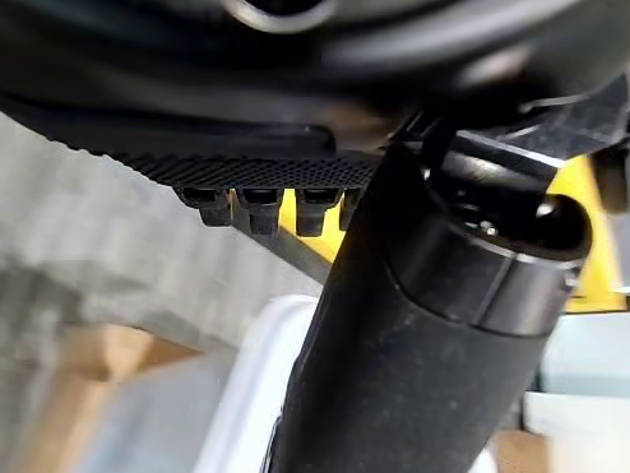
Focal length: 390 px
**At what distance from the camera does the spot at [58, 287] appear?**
57.4cm.

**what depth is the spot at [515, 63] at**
5.1cm.

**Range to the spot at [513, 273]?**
5.6cm.

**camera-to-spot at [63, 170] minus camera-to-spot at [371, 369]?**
54.3cm.

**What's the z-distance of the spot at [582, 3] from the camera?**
4.6cm.

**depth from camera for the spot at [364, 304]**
6.5cm.

